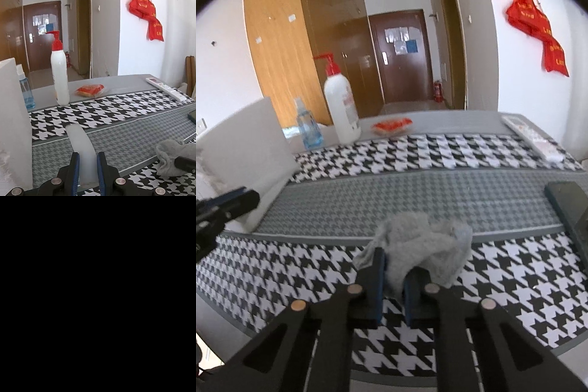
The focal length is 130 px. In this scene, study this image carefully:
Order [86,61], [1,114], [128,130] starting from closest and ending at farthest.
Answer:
[1,114] < [128,130] < [86,61]

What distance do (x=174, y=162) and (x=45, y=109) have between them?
302 mm

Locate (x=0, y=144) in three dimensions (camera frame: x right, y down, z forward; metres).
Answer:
(-0.087, 0.038, 0.088)

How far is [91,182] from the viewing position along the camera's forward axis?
9.7 centimetres

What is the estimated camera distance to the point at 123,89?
0.43 meters

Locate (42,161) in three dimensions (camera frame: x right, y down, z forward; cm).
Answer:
(-9.0, 10.0, 17.9)

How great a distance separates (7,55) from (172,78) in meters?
2.31

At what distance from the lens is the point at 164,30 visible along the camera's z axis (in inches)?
53.03

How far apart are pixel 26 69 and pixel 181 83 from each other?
327.3 centimetres

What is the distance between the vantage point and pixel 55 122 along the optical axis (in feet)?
0.88

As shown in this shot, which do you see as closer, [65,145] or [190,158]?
[190,158]

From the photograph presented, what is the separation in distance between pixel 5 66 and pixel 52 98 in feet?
0.79

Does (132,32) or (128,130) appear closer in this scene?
(128,130)

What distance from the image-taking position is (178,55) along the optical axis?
162.2 cm

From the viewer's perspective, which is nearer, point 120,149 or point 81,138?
point 81,138

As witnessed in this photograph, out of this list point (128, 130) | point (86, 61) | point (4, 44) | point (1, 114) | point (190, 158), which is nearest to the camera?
point (1, 114)

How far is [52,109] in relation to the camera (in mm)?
318

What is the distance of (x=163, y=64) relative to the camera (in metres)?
1.58

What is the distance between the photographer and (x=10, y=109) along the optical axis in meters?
0.13

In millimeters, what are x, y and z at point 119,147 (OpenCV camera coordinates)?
(39, 84, 214)

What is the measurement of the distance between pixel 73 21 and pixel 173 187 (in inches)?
123.29

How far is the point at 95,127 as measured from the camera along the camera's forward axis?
0.851 feet

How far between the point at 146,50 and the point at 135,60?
196 millimetres
